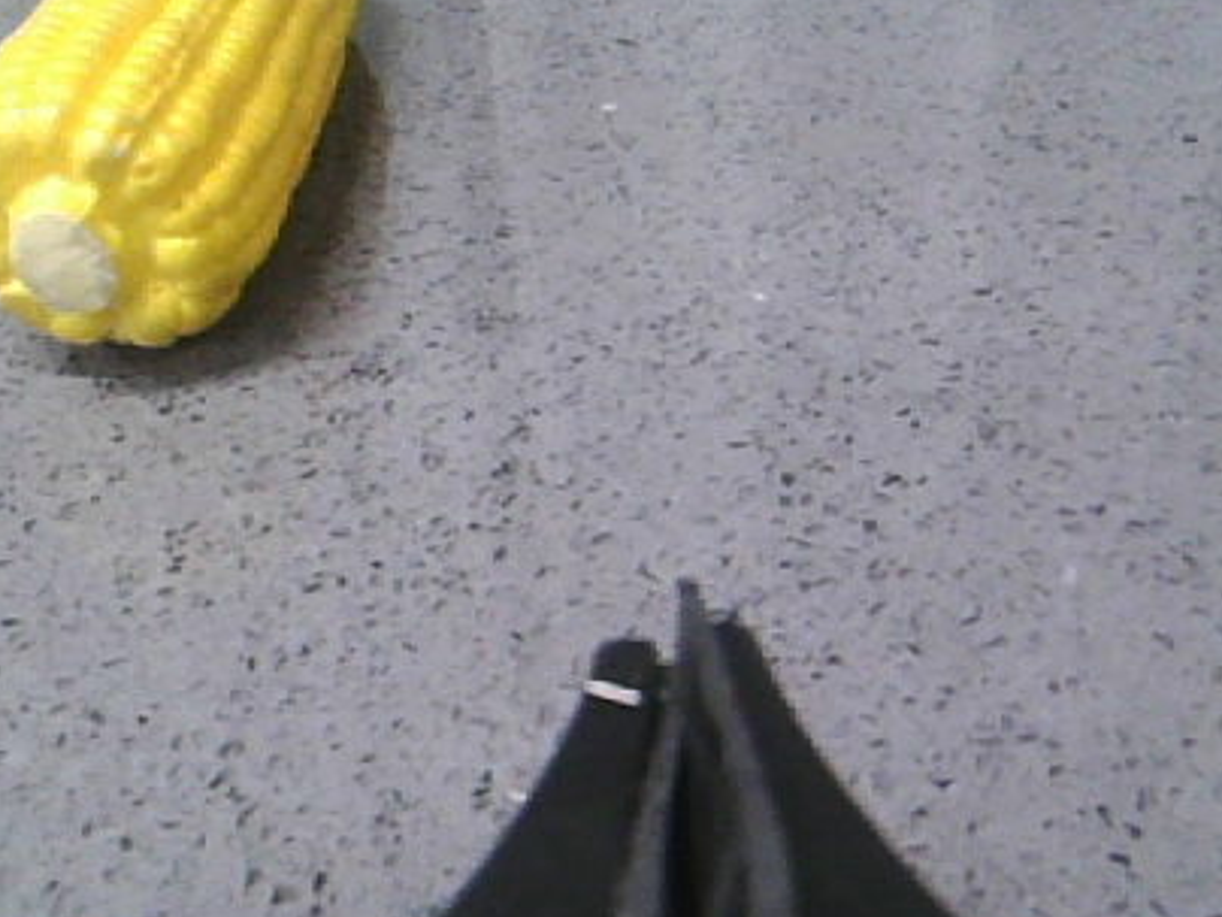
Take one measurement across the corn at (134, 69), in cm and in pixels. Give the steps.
Actual size ≈ 5.0 cm
Endpoints: (40, 4), (294, 180)
Size in pixels = √((294 - 40)² + (180 - 4)²) = 309 px
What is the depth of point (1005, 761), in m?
0.174
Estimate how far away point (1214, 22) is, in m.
0.345
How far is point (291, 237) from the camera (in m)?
0.278
